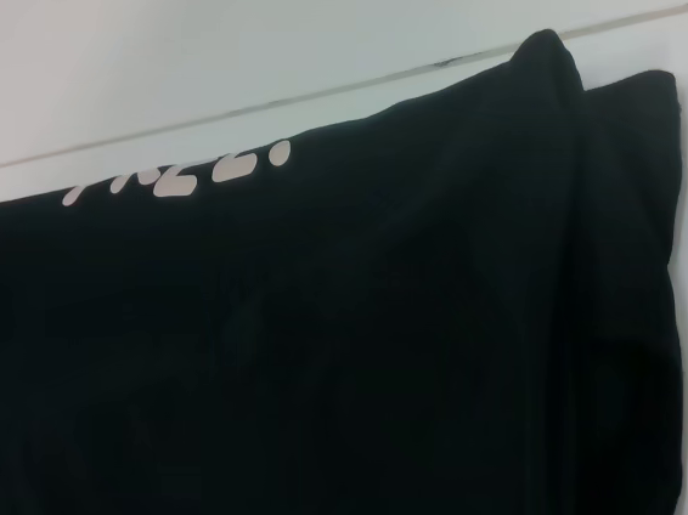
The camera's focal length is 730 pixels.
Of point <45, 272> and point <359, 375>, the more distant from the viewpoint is point <45, 272>.
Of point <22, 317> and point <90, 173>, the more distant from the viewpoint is point <90, 173>.
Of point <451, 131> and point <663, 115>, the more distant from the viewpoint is point <451, 131>.
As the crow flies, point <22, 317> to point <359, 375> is 9 inches.
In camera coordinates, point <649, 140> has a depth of 11 inches.
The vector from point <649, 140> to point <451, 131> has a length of 3 inches.
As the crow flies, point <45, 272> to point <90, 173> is 4 inches.
